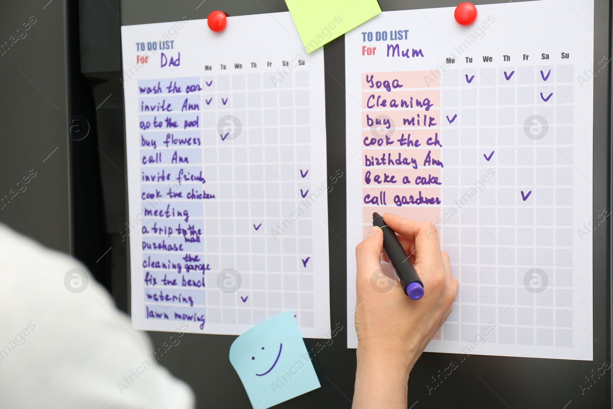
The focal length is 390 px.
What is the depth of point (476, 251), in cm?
34.6
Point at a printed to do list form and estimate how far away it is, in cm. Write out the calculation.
Position in the image: (227, 174)
Opposite edges: (205, 20), (236, 334)
Size in the image = sqrt((236 - 205)^2 + (334 - 20)^2) = 316 px
Physical size ≈ 30.6 cm
Distance from the camera = focal length * physical size / size in the image = 390 * 30.6 / 316 = 37.8 cm
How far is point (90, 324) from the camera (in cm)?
39.7
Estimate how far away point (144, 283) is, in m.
0.392
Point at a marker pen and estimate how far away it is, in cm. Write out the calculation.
Position in the image: (400, 260)
Opposite edges: (375, 212), (418, 298)
Size in the image = sqrt((418 - 375)^2 + (298 - 212)^2) = 96 px
Physical size ≈ 7.7 cm
Distance from the camera = focal length * physical size / size in the image = 390 * 7.7 / 96 = 31.3 cm
